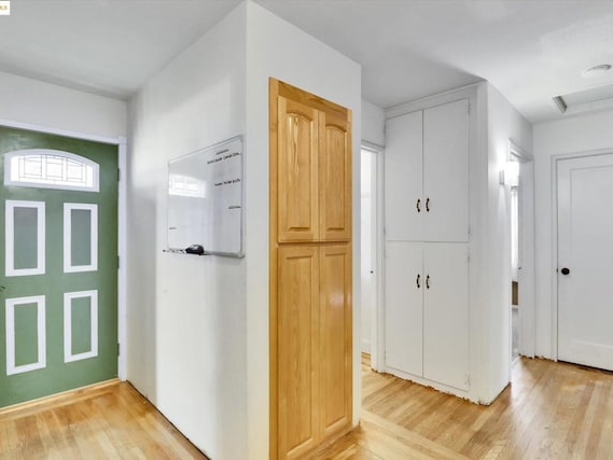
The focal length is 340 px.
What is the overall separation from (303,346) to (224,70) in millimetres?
1679

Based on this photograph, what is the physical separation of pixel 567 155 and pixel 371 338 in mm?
2889

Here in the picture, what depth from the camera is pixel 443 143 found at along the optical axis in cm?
294

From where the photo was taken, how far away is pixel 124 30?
2062mm

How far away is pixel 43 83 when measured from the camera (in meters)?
2.78

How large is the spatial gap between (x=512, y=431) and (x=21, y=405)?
3714 mm

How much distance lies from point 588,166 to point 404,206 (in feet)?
6.79

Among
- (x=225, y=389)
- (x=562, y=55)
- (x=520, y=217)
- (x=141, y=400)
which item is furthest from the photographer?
(x=520, y=217)

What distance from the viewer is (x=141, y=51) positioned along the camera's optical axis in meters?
2.30

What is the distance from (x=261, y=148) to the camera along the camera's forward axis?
6.04ft

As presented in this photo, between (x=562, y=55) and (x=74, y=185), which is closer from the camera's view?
(x=562, y=55)

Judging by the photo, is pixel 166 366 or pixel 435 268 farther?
pixel 435 268

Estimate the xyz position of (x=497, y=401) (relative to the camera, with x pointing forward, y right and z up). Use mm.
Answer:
(2761, 1570, -1410)

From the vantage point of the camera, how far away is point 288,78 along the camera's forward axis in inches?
78.2

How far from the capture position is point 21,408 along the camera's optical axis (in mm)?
2651

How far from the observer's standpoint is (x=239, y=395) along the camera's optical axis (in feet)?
5.98

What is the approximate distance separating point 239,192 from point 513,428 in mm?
2509

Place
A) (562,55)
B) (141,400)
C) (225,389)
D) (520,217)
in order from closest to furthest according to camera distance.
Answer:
(225,389) → (562,55) → (141,400) → (520,217)

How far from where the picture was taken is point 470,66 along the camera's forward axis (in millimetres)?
2479

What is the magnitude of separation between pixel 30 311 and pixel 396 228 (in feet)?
10.6

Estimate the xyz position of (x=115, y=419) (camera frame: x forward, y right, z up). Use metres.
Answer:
(2.52, -1.42, -1.41)

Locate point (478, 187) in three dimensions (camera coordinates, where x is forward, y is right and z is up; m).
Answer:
(2.71, 1.39, 0.34)

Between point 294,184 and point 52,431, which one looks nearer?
point 294,184
